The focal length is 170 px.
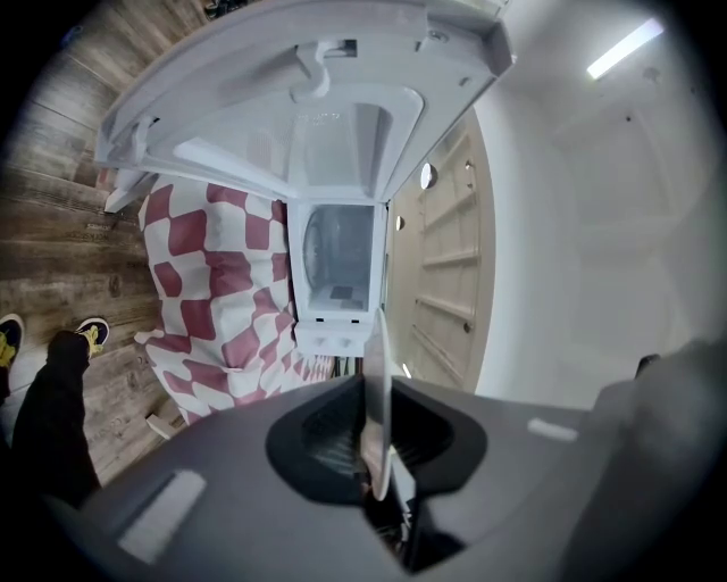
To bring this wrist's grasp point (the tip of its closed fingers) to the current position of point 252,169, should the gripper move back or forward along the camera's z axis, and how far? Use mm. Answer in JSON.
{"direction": "forward", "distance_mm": 48}

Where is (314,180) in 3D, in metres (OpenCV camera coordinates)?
(-0.084, -0.178, 0.241)

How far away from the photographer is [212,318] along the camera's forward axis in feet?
0.67

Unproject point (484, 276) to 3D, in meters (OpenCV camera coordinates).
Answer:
(1.160, -0.138, 1.491)

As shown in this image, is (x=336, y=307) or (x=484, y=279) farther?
(x=484, y=279)

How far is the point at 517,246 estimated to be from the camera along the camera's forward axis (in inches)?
52.60

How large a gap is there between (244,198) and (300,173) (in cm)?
12.6

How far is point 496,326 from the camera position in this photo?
55.63 inches

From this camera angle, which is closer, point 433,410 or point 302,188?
point 433,410

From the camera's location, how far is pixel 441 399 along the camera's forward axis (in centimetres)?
6.7

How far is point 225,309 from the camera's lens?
216 mm

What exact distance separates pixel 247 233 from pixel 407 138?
0.29 meters

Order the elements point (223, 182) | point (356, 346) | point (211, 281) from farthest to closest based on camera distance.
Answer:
point (356, 346)
point (211, 281)
point (223, 182)

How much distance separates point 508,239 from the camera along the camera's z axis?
132.3 cm

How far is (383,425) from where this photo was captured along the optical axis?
8.1 centimetres

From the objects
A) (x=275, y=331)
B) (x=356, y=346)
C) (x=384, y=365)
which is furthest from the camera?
(x=356, y=346)

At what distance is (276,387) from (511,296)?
194.9 centimetres

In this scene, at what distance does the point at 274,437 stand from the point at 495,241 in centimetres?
183.2

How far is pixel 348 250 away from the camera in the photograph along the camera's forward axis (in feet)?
2.18

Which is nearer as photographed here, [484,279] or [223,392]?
[223,392]

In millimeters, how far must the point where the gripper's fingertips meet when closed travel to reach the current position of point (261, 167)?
245

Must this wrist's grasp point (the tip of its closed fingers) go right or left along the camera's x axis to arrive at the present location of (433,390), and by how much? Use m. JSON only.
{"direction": "right", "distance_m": 0.026}

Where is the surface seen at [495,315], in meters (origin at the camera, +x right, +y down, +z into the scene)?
(1.230, 0.235, 1.398)

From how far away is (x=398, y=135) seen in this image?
0.10m

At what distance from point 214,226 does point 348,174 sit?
210 mm

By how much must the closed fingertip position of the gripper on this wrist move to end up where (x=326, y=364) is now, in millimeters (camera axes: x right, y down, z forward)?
(-254, 399, 879)

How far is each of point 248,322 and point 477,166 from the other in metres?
2.26
